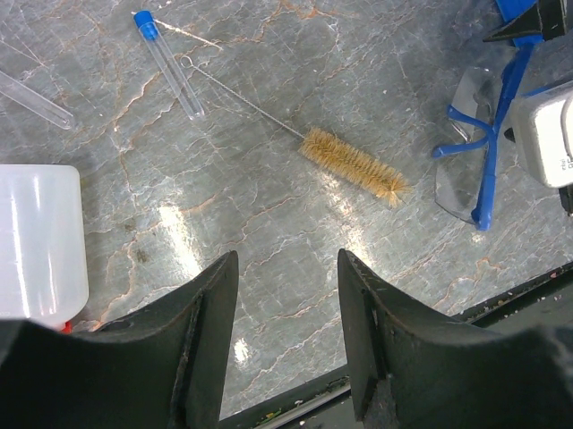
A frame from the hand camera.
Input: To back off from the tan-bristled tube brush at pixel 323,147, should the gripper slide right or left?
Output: Left.
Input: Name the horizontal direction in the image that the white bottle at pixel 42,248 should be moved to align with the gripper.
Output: Right.
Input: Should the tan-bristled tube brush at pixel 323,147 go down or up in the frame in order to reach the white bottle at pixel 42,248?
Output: Down.
